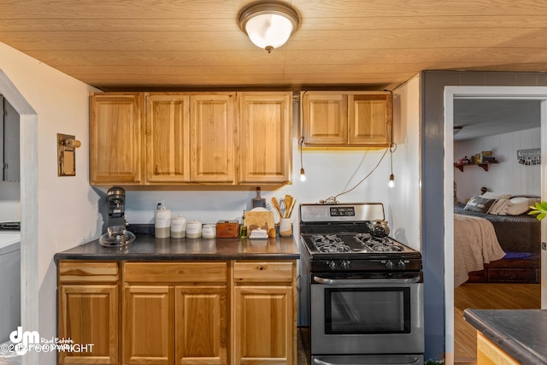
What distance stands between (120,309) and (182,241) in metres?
0.62

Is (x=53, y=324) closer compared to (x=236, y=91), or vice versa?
(x=53, y=324)

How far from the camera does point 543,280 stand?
2.21 metres

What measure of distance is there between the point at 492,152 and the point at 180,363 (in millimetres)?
5818

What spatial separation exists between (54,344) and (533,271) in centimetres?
501

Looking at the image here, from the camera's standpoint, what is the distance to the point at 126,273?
2.05m

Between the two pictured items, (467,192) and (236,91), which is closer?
(236,91)

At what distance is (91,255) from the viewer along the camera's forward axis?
204 centimetres

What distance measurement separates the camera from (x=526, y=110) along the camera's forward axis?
11.3 feet

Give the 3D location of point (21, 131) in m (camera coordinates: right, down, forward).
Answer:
(-1.57, -0.32, 1.90)

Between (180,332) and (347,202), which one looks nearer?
(180,332)

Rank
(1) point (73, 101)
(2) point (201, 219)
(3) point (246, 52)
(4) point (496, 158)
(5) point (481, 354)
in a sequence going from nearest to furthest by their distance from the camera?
(5) point (481, 354) → (3) point (246, 52) → (1) point (73, 101) → (2) point (201, 219) → (4) point (496, 158)

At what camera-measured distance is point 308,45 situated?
1.71 m

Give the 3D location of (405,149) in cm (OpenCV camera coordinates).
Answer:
(105, -26, 242)

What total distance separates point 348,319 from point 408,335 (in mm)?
397

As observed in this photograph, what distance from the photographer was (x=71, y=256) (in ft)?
6.68

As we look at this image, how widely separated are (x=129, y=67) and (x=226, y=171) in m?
0.98

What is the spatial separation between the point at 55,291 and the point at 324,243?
6.27 feet

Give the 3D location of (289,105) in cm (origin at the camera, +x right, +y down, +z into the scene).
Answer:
(12, -61, 240)

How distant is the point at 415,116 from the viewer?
223cm

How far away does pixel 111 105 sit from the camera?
2.40m

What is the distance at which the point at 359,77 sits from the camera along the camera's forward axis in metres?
2.27

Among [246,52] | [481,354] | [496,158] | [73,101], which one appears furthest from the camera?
[496,158]
